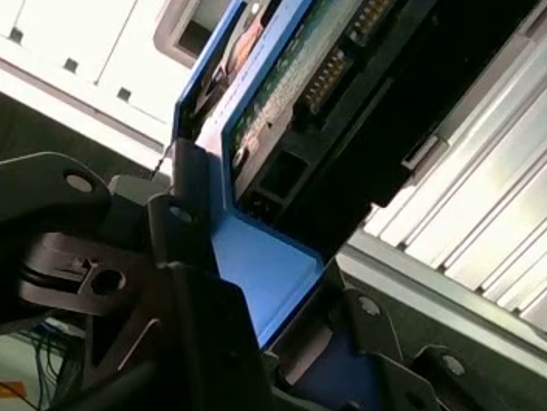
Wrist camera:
Q: Estimate how far from the lens the spot at (x=89, y=145) is.
A: From the viewpoint of this photo, the spot at (x=89, y=145) is 1275 mm away.
Q: Give me the direct distance from the disk seen at (x=332, y=33) to the spot at (x=152, y=36).
A: The actual distance between the disk seen at (x=332, y=33) and the spot at (x=152, y=36) is close to 289 mm.
Q: What's the depth to the disk seen at (x=332, y=33)?
A: Along the camera's viewing axis, the disk seen at (x=332, y=33) is 126 mm out.
Q: Give an estimate of the distance between the spot at (x=288, y=354) and the spot at (x=185, y=323).
A: The Euclidean distance from the spot at (x=288, y=354) to the spot at (x=185, y=323) measures 52 mm.
Q: In this picture, how far from the camera is the spot at (x=152, y=36)?
A: Relative to the camera, the spot at (x=152, y=36) sits at a depth of 391 mm.
Q: From the camera's point of view, how much farther is the spot at (x=76, y=148) than the spot at (x=185, y=323)?
A: The range offset of the spot at (x=76, y=148) beyond the spot at (x=185, y=323) is 1195 mm.
